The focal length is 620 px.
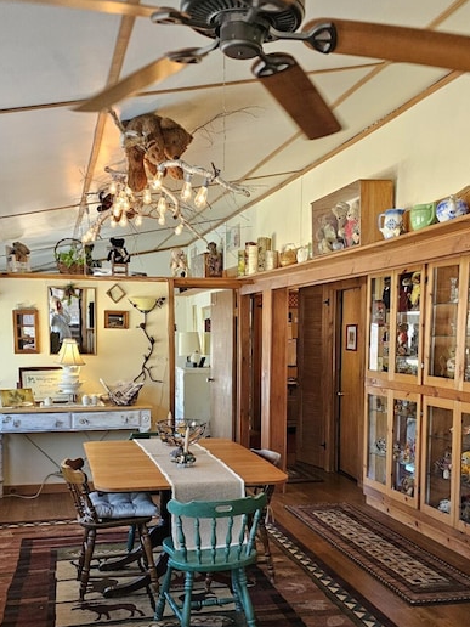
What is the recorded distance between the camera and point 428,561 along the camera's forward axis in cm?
400

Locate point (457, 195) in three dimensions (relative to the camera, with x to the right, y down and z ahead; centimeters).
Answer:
(126, -66, 362)

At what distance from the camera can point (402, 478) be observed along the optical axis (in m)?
4.88

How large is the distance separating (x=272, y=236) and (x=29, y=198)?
247cm

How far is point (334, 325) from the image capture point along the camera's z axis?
6802 mm

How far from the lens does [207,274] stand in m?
7.00

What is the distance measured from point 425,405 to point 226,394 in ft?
9.11

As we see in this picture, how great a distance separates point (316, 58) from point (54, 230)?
4.44 meters

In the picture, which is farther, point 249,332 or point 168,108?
point 249,332

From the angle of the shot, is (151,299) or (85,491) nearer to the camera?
(85,491)

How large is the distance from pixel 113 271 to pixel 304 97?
405cm

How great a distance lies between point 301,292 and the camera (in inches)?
300

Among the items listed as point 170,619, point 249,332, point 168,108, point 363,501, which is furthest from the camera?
point 249,332

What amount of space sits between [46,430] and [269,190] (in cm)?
319

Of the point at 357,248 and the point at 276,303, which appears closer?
the point at 357,248

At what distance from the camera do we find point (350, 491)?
589 centimetres

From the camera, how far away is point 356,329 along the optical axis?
6.46 metres

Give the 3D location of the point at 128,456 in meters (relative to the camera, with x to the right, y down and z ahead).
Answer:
(-0.69, 0.92, 3.88)

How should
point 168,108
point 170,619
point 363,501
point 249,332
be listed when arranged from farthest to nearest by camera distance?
point 249,332
point 363,501
point 168,108
point 170,619

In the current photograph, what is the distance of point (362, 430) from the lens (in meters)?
5.59

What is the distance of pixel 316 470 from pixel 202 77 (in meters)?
4.72

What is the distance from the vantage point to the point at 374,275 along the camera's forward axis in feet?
17.4

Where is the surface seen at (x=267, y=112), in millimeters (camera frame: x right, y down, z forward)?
(203, -1239, 4037)
